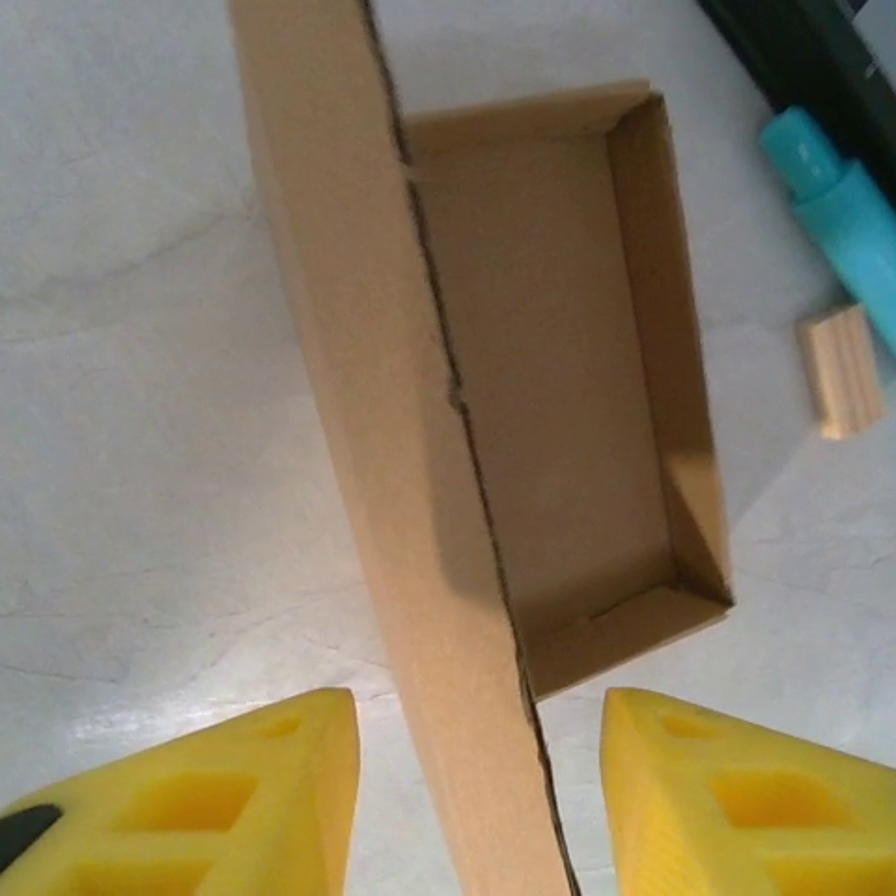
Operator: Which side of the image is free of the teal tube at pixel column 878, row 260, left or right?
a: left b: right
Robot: a: left
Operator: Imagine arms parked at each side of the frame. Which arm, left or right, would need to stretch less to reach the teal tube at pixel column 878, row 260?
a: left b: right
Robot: b: right
